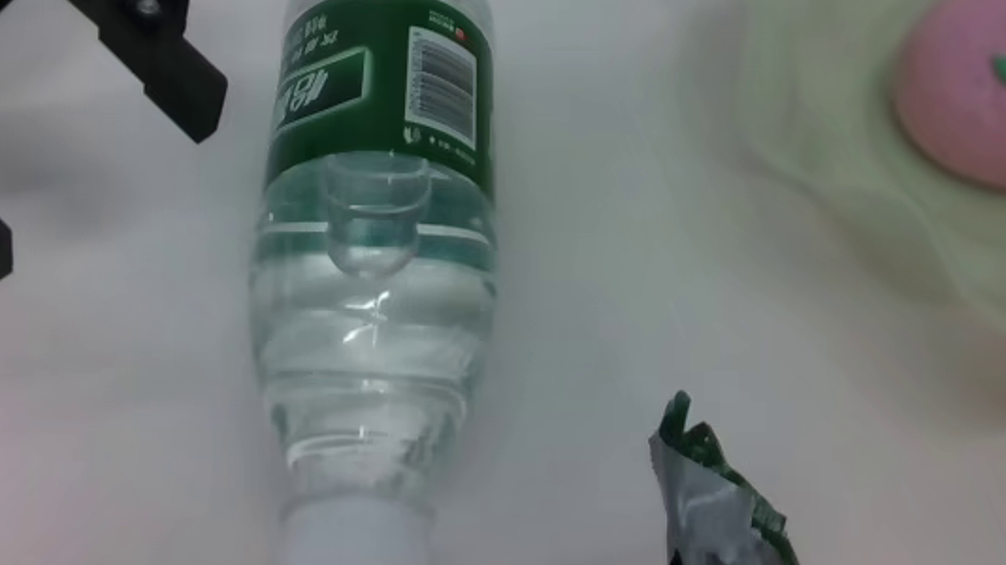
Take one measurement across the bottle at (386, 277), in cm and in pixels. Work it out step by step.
Real span: about 5.7 cm
Edge pixels: (251, 277), (494, 277)
Apparent span = 494 - 251 = 243 px
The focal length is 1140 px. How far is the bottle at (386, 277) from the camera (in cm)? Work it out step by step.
Distance from the camera = focal length * real span / apparent span = 1140 * 5.7 / 243 = 26.7 cm
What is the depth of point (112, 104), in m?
0.343
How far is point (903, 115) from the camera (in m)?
0.345
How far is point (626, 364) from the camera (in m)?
0.306
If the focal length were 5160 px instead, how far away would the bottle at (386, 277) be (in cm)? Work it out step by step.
Distance from the camera = focal length * real span / apparent span = 5160 * 5.7 / 243 = 121.0 cm
